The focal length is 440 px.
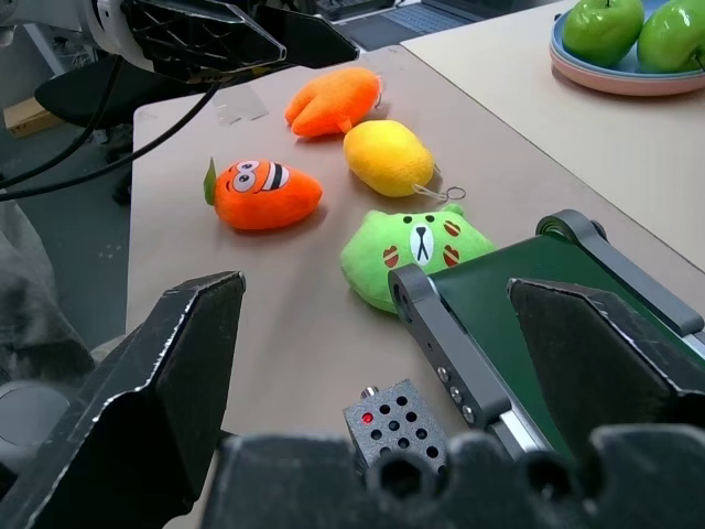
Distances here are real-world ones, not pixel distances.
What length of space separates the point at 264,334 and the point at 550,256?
18.4 centimetres

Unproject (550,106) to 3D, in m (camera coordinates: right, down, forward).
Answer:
(0.220, -0.170, 0.471)

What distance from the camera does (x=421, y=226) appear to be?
0.287 meters

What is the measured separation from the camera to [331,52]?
24.7 centimetres

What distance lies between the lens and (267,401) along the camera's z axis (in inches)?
10.26

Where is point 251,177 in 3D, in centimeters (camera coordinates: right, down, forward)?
(-7.7, -7.0, 35.8)

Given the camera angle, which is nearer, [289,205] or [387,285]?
[387,285]

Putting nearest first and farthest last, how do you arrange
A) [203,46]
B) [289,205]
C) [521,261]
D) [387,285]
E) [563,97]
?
1. [203,46]
2. [521,261]
3. [387,285]
4. [289,205]
5. [563,97]

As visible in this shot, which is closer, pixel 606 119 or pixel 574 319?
pixel 574 319

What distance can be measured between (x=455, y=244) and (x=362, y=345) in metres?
0.087

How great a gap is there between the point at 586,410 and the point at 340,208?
32.2 cm

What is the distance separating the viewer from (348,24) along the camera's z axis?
3.464 feet

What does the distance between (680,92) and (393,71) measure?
0.321 m

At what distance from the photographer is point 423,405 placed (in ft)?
0.699

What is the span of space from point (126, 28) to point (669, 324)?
28.8 centimetres

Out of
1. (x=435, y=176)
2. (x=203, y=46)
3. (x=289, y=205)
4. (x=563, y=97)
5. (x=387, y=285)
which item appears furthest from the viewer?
(x=563, y=97)

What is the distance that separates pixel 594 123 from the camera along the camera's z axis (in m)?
0.434

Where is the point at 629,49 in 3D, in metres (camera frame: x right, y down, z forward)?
(0.305, -0.230, 0.467)

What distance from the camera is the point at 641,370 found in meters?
0.062

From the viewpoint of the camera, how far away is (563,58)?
482 mm

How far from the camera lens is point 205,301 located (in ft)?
0.242

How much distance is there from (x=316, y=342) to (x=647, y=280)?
0.614ft

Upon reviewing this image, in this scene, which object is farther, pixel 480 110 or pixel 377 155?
pixel 480 110
